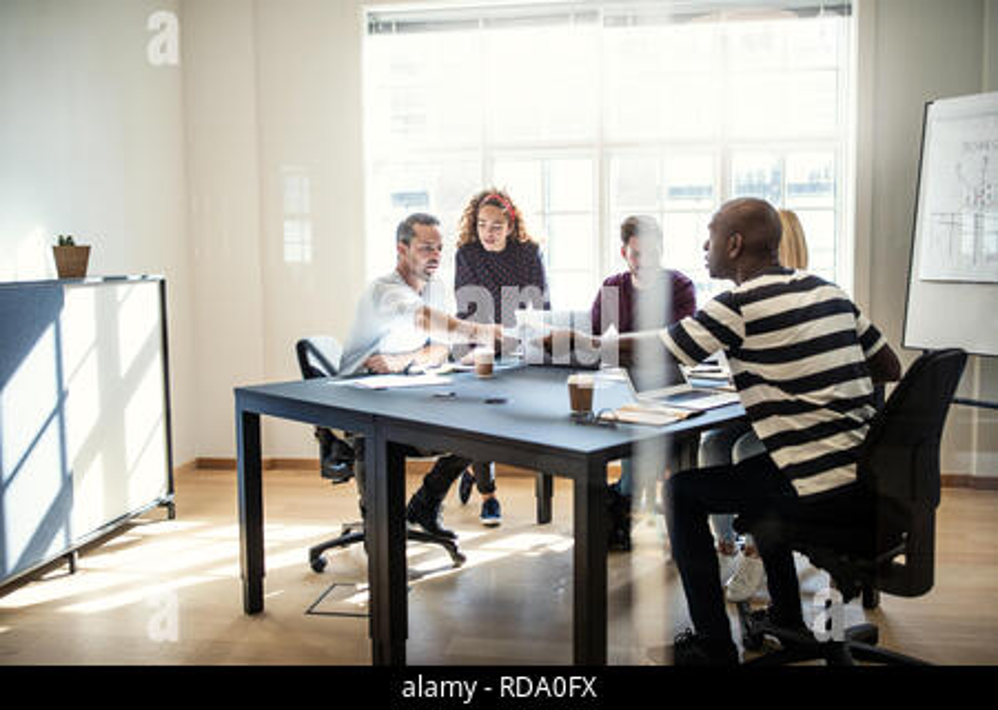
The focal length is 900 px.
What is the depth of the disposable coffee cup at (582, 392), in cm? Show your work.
Edge pixels: (580, 373), (582, 415)
True size: about 10.9 cm
Apparent size = sqrt((582 - 580)^2 + (415 - 373)^2) = 42 px
Distance = focal length * true size / apparent size = 900 * 10.9 / 42 = 233.6 cm
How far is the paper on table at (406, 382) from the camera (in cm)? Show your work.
Edge pixels: (352, 384), (451, 380)
True size: about 32.8 cm
Apparent size = sqrt((451 - 352)^2 + (384 - 380)^2) = 99 px
Distance = focal length * true size / apparent size = 900 * 32.8 / 99 = 298.2 cm
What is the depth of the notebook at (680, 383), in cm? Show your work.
Edge pixels: (628, 379), (736, 392)
True size: about 31.0 cm
Apparent size = sqrt((736 - 628)^2 + (392 - 379)^2) = 109 px
Distance = focal length * true size / apparent size = 900 * 31.0 / 109 = 256.0 cm
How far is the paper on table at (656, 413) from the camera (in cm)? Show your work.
Edge pixels: (601, 412), (693, 417)
True size: about 23.8 cm
Apparent size = sqrt((693 - 601)^2 + (417 - 412)^2) = 92 px
Distance = focal length * true size / apparent size = 900 * 23.8 / 92 = 232.8 cm
